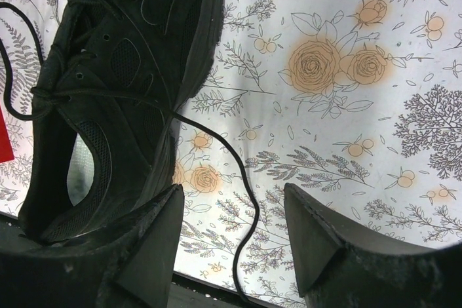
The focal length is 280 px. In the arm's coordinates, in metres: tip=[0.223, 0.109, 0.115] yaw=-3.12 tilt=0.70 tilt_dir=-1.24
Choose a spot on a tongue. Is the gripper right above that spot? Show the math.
Tongue: pixel (54, 73)
Where the gripper would land: (265, 148)
Error right in the image ≈ -0.117 m
Error up in the image ≈ 0.062 m
Image right, in the arm's axes = (cos(yaw), sin(yaw)) = (cos(-3.12), sin(-3.12)) = (-1.000, -0.022)
Image up, in the arm's axes = (-sin(yaw), cos(yaw)) = (0.022, -1.000)
Move = error right * image right + error up * image up = -0.117 * (-1.000, -0.022) + 0.062 * (0.022, -1.000) = (0.118, -0.059) m
Target = tip + move = (0.223, 0.109) + (0.118, -0.059) = (0.341, 0.050) m
Distance to move = sqrt(0.118^2 + (-0.059)^2) = 0.132 m
Lined up (within 0.02 m)? 0.132 >= 0.02, so no
